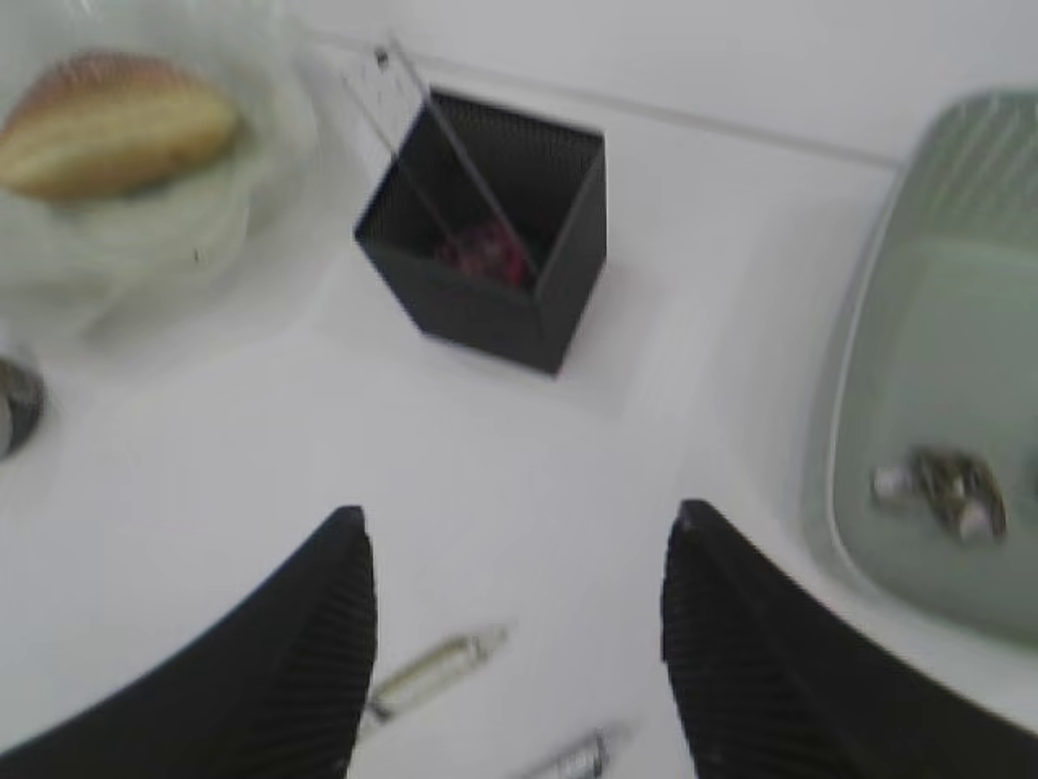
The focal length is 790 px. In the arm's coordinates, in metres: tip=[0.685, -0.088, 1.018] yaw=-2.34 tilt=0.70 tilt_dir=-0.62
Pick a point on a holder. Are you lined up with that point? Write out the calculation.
Holder: at (488, 228)
Spot straight below the gripper: (572, 556)
Offset right in the image ≈ -0.031 m
Offset up in the image ≈ 0.143 m
Image right, in the arm's axes = (cos(yaw), sin(yaw)) = (cos(-2.34), sin(-2.34)) = (-0.696, -0.718)
Image up, in the arm's axes = (-sin(yaw), cos(yaw)) = (0.718, -0.696)
Move = offset right · image right + offset up · image up = -0.031 · (-0.696, -0.718) + 0.143 · (0.718, -0.696) = (0.124, -0.077) m
New position = tip + move = (0.685, -0.088) + (0.124, -0.077) = (0.809, -0.165) m
Length of the move = √(0.124² + (-0.077)²) = 0.146 m
Lined up (within 0.02 m)? 0.146 ≥ 0.02, so no
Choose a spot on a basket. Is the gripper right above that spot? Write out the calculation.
Basket: at (959, 408)
Spot straight below the gripper: (572, 556)
Offset right in the image ≈ 0.165 m
Offset up in the image ≈ 0.058 m
Image right, in the arm's axes = (cos(yaw), sin(yaw)) = (cos(-2.34), sin(-2.34)) = (-0.696, -0.718)
Image up, in the arm's axes = (-sin(yaw), cos(yaw)) = (0.718, -0.696)
Move = offset right · image right + offset up · image up = 0.165 · (-0.696, -0.718) + 0.058 · (0.718, -0.696) = (-0.073, -0.159) m
New position = tip + move = (0.685, -0.088) + (-0.073, -0.159) = (0.612, -0.247) m
Length of the move = √((-0.073)² + (-0.159)²) = 0.175 m
Lined up (within 0.02 m)? 0.175 ≥ 0.02, so no
